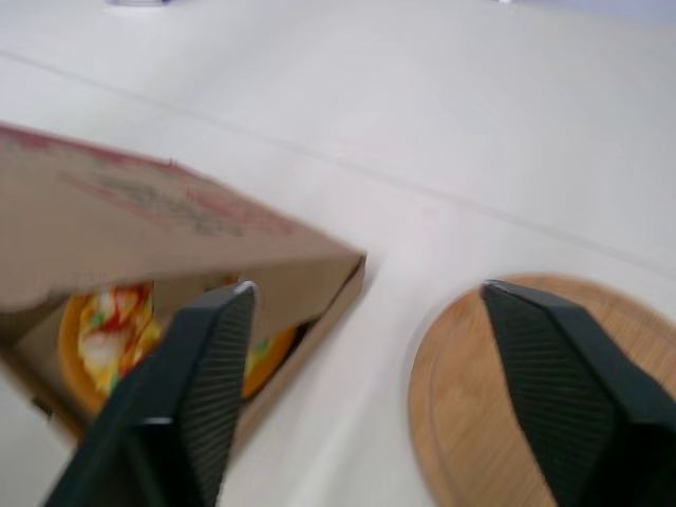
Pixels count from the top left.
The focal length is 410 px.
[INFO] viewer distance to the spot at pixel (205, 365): 6.5 centimetres
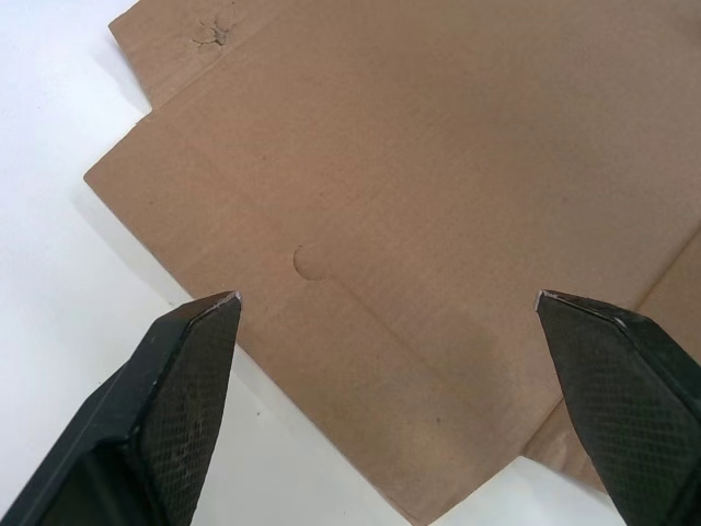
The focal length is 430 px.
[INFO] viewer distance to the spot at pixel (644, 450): 6.4 centimetres
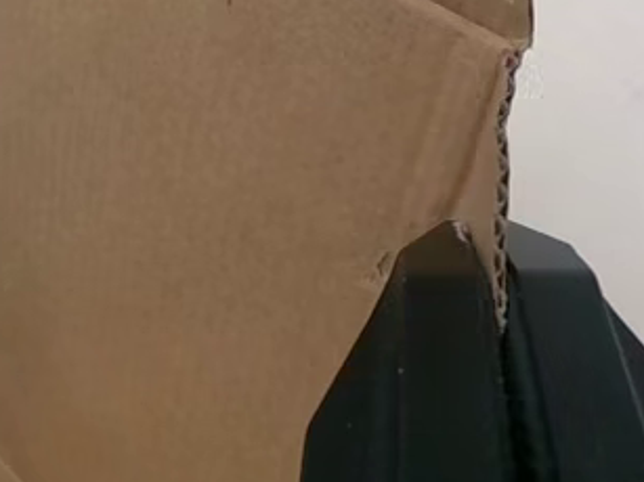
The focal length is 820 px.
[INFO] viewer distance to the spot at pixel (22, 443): 21.0 centimetres
